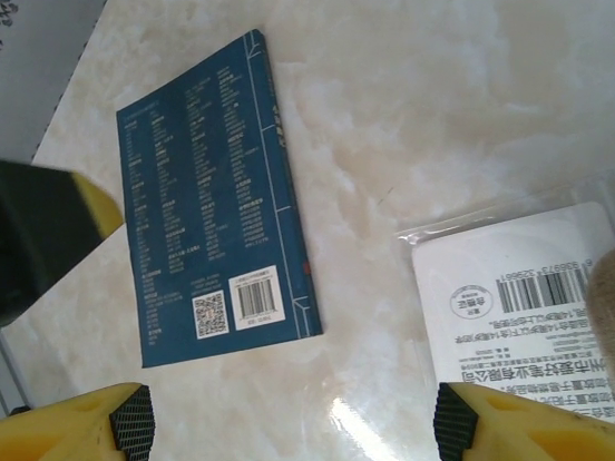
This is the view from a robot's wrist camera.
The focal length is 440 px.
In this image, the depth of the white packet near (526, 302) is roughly 17.3 centimeters.
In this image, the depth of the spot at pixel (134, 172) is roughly 30.6 centimeters.
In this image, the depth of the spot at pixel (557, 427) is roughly 7.1 centimeters.
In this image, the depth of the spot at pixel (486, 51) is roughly 20.2 centimeters.
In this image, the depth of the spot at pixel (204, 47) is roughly 29.9 centimeters.
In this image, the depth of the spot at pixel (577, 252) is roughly 17.0 centimeters.
